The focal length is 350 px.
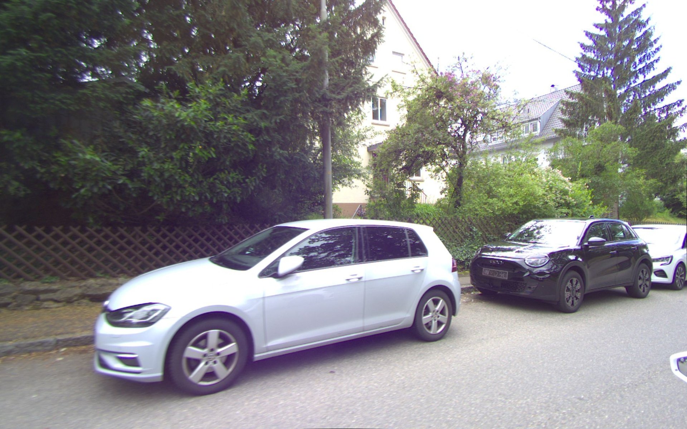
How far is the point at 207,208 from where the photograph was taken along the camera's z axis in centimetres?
598

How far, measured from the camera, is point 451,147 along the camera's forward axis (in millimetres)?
10537

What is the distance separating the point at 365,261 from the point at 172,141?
3.42 metres

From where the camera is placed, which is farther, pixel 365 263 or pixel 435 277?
pixel 435 277

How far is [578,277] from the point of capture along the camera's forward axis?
594 cm

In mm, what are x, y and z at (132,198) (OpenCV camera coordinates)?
(-3604, -306, 5948)

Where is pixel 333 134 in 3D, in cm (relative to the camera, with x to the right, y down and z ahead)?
(-30, -192, 849)

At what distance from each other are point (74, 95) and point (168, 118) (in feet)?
3.69

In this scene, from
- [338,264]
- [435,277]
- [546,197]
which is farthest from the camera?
[546,197]

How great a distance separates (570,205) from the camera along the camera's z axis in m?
12.0

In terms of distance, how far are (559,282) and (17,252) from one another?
8.45 m

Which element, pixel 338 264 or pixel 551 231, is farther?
pixel 551 231

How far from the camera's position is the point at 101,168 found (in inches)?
191

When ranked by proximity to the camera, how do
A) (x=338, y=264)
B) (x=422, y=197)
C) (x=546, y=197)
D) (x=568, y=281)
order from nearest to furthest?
(x=338, y=264) → (x=568, y=281) → (x=546, y=197) → (x=422, y=197)

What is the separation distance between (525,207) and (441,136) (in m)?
3.44

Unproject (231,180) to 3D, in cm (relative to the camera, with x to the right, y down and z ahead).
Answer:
(-194, -59, 595)

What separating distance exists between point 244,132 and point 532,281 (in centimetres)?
518

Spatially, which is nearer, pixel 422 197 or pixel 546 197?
pixel 546 197

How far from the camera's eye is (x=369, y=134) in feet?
32.4

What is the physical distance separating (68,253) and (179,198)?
174 cm

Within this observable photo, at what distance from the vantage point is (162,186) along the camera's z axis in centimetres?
544

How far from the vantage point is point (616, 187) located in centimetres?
1352

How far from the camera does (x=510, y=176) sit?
1076cm
